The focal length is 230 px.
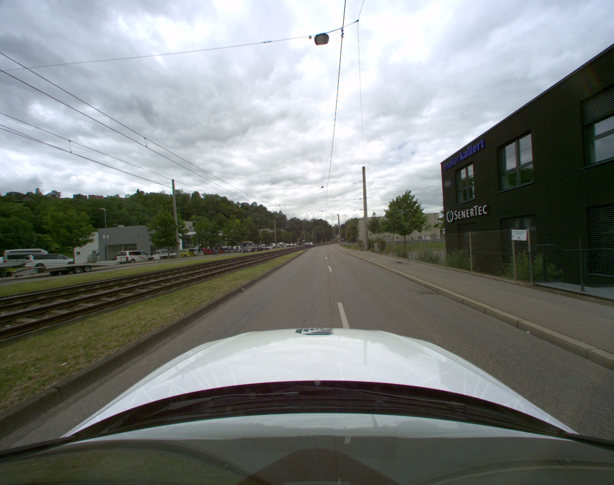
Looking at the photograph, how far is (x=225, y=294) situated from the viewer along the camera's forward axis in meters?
6.35

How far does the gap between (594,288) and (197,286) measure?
1108 cm

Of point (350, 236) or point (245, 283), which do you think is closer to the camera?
point (245, 283)

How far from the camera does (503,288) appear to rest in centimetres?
645

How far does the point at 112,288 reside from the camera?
9.52 meters

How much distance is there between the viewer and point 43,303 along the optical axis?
23.8 feet

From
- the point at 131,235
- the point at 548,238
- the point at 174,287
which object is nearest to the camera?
the point at 174,287

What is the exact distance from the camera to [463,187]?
15.8 metres

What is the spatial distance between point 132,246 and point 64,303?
63617 mm

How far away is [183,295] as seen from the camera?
21.9 ft

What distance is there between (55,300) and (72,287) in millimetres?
2347

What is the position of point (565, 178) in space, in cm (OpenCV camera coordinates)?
(995, -242, 901)

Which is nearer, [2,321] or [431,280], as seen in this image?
[2,321]

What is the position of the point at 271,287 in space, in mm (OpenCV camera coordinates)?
(-1385, 1588, 7961)

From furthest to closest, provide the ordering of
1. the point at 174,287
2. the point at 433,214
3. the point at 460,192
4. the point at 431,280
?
the point at 433,214
the point at 460,192
the point at 174,287
the point at 431,280

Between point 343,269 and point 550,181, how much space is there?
31.5 ft

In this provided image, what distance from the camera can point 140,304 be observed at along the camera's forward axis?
5913 mm

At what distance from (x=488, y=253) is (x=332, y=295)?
5.89 m

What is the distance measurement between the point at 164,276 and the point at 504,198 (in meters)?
18.8

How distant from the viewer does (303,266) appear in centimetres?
1475

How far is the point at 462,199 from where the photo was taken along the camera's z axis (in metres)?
16.4

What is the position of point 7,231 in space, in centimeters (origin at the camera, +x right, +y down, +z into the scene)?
(-8193, -250, 6198)

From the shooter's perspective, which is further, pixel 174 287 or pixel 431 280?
pixel 174 287
